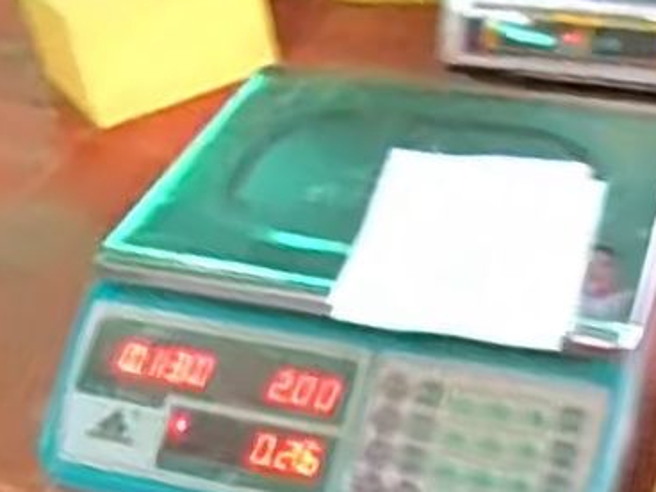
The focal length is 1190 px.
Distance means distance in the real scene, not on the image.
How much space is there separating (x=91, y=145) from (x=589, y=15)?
17.37 inches

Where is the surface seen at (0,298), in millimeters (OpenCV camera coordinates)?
(-200, 32, 766)

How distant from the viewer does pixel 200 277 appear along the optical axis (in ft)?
2.18

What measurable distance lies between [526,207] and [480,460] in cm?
14.6

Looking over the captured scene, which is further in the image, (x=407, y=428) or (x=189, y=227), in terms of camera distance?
(x=189, y=227)

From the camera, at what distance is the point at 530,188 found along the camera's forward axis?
647 mm

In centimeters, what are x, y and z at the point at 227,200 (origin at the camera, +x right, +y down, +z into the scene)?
(-5.7, -2.6, 69.9)

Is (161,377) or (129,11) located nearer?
(161,377)

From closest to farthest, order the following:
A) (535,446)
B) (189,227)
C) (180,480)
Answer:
(535,446) < (180,480) < (189,227)

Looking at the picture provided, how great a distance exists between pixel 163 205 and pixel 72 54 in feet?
0.92

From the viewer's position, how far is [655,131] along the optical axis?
69.9 centimetres

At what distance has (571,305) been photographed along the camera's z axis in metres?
0.58

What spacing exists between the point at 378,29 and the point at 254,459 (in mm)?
575

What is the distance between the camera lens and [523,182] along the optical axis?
65.1 cm

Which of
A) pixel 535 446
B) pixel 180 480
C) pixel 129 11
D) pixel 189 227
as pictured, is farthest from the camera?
pixel 129 11

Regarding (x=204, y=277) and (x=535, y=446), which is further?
(x=204, y=277)

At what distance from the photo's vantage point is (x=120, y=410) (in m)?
0.63

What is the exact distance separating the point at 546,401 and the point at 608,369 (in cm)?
3.4

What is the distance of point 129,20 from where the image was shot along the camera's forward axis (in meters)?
0.94

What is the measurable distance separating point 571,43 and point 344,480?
456 millimetres

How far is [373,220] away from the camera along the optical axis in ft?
2.08

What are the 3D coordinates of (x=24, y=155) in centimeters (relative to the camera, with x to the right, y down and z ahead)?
(-25.3, -7.6, 104.1)

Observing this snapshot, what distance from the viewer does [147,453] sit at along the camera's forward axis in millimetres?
623
